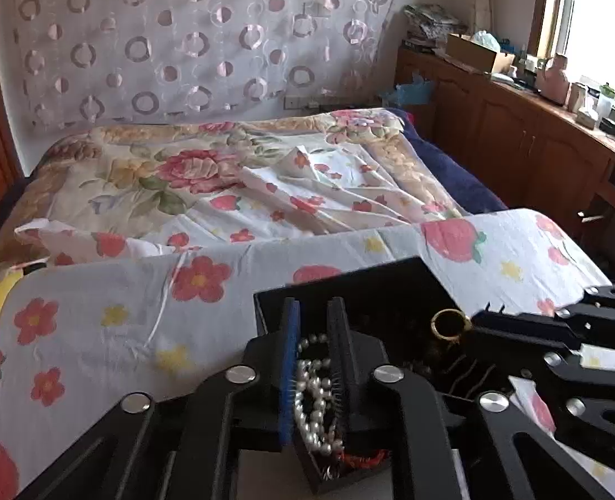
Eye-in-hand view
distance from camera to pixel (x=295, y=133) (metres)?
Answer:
Around 1.187m
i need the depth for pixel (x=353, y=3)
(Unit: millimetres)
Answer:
Around 1606mm
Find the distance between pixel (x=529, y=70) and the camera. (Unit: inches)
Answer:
Around 53.0in
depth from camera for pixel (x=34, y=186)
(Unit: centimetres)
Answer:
Around 79.1cm
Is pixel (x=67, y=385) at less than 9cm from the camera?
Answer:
No
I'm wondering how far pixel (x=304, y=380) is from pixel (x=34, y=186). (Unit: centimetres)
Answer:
Around 105.5cm
